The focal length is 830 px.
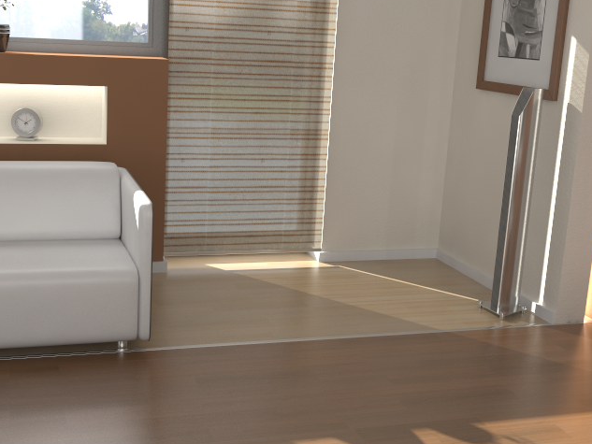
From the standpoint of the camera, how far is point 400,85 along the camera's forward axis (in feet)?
16.5

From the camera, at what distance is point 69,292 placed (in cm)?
336

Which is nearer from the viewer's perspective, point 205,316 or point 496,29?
point 205,316

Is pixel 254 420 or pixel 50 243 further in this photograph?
pixel 50 243

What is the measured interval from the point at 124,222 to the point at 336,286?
4.43ft

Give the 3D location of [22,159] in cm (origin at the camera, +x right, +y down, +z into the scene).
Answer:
(-145, -33, 432)

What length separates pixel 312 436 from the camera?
9.64 ft

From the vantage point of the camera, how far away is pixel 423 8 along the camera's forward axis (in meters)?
4.97

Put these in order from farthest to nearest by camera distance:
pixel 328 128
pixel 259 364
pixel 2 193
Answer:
pixel 328 128 → pixel 2 193 → pixel 259 364

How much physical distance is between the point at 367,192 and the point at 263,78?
0.98m

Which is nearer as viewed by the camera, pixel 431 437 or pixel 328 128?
pixel 431 437

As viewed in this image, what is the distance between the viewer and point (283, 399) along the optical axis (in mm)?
3211

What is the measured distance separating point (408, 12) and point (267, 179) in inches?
51.3

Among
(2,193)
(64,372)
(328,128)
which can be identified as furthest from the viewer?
(328,128)

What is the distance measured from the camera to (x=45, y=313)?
335 centimetres

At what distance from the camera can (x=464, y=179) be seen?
5065mm

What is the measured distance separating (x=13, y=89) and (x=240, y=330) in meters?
1.87

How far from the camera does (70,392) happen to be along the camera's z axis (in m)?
3.14

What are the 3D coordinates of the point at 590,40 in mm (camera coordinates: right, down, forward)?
(1386, -857, 3963)

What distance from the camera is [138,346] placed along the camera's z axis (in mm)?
3625

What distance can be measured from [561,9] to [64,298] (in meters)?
2.73

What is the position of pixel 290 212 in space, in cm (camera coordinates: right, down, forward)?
(-4, -6, 498)

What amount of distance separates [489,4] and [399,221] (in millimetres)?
1411
